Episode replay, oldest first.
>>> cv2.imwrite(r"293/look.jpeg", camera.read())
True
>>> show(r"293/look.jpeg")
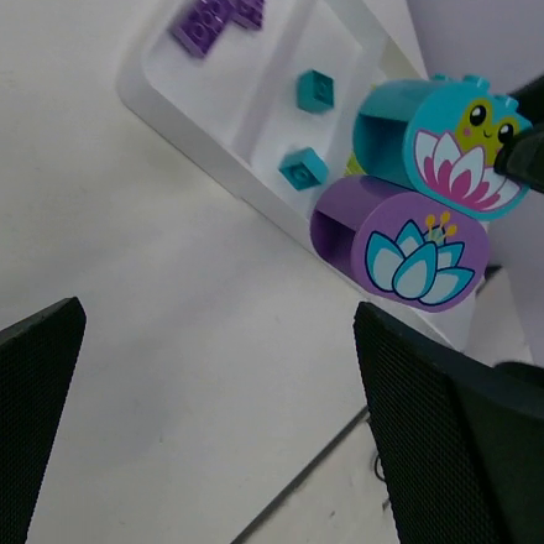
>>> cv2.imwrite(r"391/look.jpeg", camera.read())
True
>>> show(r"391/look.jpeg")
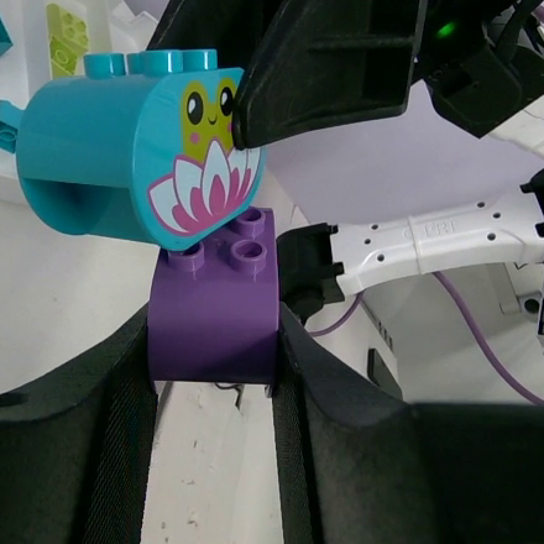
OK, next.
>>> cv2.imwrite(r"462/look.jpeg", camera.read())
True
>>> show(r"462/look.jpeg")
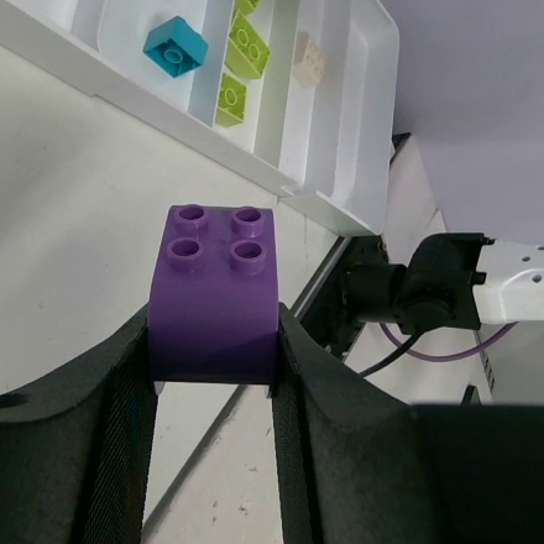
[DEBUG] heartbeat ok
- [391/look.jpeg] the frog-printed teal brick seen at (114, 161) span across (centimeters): 5.1
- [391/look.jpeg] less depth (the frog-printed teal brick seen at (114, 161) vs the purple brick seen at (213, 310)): frog-printed teal brick
